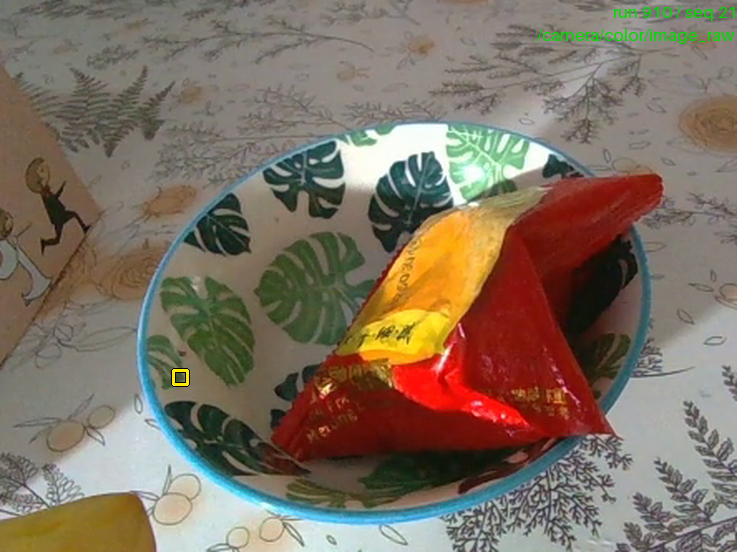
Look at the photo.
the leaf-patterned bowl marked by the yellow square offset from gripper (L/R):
3 inches to the left.
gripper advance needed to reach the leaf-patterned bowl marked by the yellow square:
2 inches.
